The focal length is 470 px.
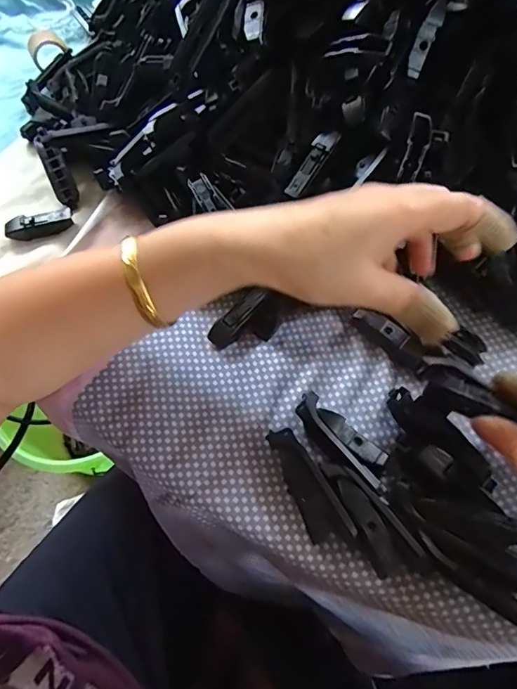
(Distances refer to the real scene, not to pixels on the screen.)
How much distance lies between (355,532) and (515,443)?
0.095 meters

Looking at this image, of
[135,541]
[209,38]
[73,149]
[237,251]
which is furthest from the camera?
[135,541]

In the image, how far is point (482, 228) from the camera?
24.2 cm

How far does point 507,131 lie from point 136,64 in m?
0.272

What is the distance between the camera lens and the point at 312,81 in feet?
1.012

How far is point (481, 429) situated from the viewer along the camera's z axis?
26.4cm

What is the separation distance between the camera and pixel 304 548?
0.892 feet

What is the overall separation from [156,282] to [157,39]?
0.810 ft

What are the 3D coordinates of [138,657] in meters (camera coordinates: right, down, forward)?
(-0.116, 0.301, 0.469)

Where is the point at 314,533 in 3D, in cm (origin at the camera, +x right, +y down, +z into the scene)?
(3.0, 10.3, 26.8)

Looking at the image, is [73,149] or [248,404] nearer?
[248,404]

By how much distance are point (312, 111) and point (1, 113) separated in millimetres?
313

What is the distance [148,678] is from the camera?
0.459m

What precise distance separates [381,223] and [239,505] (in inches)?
6.88

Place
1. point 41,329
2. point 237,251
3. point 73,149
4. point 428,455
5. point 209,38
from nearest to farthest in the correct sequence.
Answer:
point 237,251, point 41,329, point 428,455, point 209,38, point 73,149

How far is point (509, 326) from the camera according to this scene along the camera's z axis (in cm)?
33.3

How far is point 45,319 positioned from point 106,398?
75 mm

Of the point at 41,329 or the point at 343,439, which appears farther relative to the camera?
the point at 343,439

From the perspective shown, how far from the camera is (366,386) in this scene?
0.313 m

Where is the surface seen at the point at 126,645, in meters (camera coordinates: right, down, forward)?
(-0.130, 0.294, 0.475)

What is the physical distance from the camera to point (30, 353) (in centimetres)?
26.2

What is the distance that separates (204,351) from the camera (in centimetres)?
32.3
